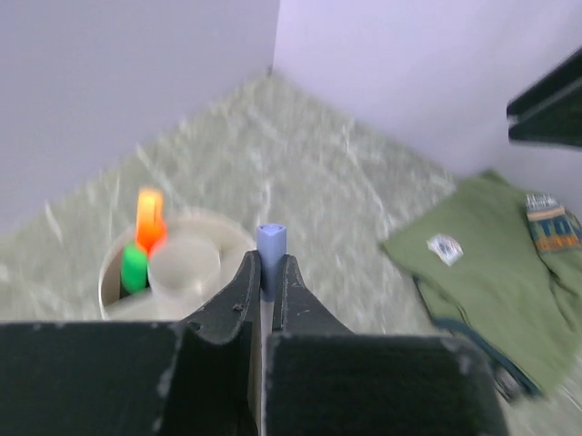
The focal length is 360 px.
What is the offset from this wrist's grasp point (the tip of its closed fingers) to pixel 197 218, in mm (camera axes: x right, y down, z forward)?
(-91, -20, 227)

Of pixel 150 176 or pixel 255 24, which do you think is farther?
pixel 255 24

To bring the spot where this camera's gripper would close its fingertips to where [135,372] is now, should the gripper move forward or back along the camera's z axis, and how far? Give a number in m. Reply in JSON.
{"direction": "back", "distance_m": 0.118}

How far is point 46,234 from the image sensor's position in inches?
17.09

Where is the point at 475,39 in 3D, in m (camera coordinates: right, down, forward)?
(0.275, -0.268, 0.522)

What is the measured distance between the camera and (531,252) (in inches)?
20.63

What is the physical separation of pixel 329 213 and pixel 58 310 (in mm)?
361

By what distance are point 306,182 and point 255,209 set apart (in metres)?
0.100

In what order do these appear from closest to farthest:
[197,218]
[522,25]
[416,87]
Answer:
[197,218], [522,25], [416,87]

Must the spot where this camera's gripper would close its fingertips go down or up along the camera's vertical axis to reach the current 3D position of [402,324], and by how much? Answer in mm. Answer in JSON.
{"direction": "down", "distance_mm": 112}

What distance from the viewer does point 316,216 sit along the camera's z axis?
52.3 centimetres

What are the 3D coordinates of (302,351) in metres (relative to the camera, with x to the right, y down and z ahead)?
(0.001, 0.012, 0.032)

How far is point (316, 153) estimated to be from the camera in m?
0.607

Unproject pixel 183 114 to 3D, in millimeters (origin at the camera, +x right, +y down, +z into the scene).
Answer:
(-179, -177, 597)

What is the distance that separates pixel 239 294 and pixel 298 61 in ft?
2.295

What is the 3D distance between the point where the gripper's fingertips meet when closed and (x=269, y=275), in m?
0.034

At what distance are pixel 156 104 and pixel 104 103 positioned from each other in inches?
3.62

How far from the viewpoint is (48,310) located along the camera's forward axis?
381mm

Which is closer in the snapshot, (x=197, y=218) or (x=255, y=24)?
(x=197, y=218)

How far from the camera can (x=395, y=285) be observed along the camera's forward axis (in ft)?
1.553

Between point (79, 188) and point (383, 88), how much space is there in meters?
0.525

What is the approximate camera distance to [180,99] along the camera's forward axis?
0.571 metres

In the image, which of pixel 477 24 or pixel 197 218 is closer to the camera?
pixel 197 218

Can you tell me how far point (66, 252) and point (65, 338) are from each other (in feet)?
1.519

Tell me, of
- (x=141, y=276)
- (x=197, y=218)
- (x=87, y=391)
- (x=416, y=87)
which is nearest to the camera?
(x=87, y=391)

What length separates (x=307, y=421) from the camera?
0.094ft

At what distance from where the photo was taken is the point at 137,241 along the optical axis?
1.065 ft
